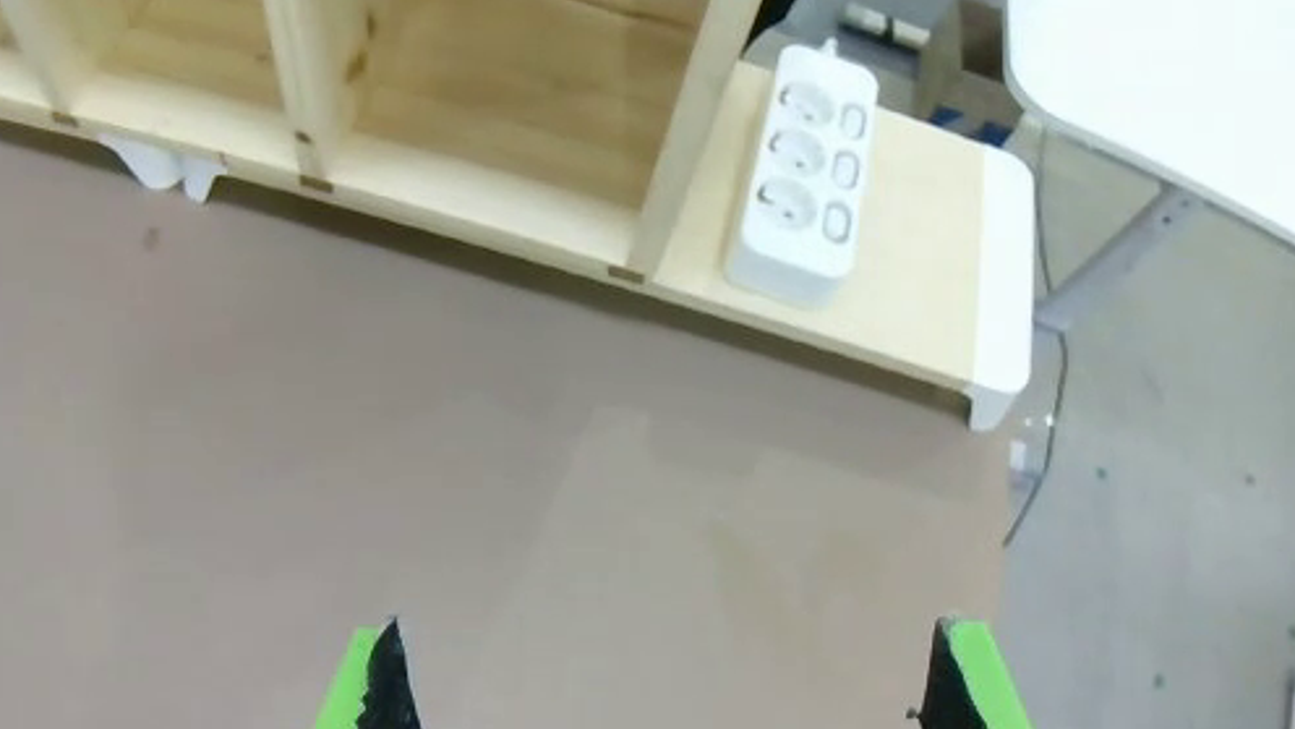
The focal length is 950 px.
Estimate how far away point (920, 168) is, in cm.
62.9
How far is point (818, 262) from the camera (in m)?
0.53
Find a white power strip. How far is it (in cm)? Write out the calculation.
Position in the image: (797, 220)
Edge pixels: (756, 157), (865, 185)
Apparent size = sqrt((865 - 756)**2 + (185 - 157)**2) = 113 px
Real size ~ 7.0 cm
Distance = focal length * real size / apparent size = 950 * 7.0 / 113 = 58.8 cm
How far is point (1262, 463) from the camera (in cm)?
177.0
